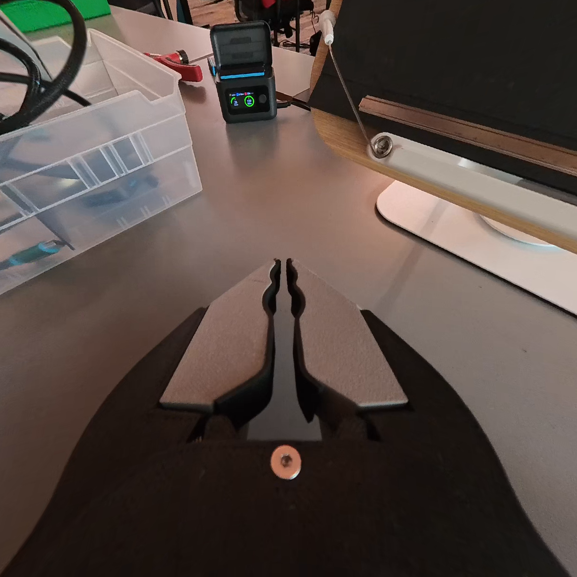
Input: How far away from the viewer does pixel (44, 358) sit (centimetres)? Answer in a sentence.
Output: Along the camera's viewing axis, pixel (44, 358) is 18.0 centimetres out.
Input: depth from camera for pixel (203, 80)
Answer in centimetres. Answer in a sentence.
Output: Pixel (203, 80) has a depth from the camera of 44.9 centimetres.
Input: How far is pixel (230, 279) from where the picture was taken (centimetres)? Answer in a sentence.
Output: The distance from the camera to pixel (230, 279) is 21.3 centimetres.
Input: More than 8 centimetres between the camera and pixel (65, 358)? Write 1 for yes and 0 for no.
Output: 1
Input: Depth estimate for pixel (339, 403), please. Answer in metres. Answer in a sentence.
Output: Pixel (339, 403) is at a depth of 0.066 metres.
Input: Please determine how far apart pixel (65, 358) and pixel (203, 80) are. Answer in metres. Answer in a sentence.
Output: From pixel (65, 358) to pixel (203, 80) it is 0.498 metres.
